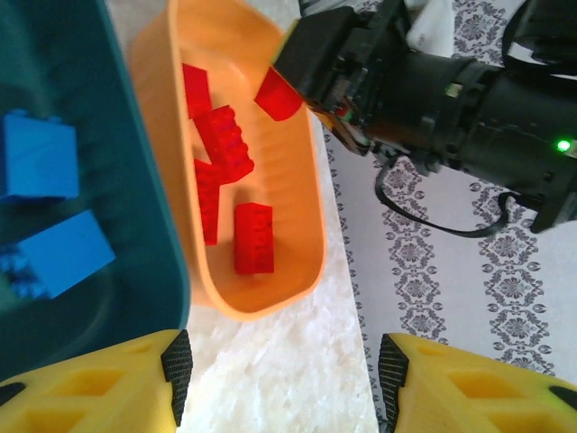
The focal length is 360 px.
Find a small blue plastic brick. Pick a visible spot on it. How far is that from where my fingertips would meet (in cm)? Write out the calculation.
Where the fingertips would meet: at (285, 349), depth: about 9.4 cm
Small blue plastic brick: at (39, 158), depth: about 17.6 cm
Ahead = object depth - fingertip depth = 17.6 - 9.4 = 8.2 cm
Right of the fingertips: about -12.3 cm
Down from the fingertips: about -6.5 cm
Straight-line distance = sqrt(ahead^2 + right^2 + down^2) = sqrt(8.2^2 + (-12.3)^2 + (-6.5)^2) = 16.1 cm
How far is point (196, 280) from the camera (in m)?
0.222
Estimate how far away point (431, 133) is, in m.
0.189
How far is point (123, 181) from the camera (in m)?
0.203
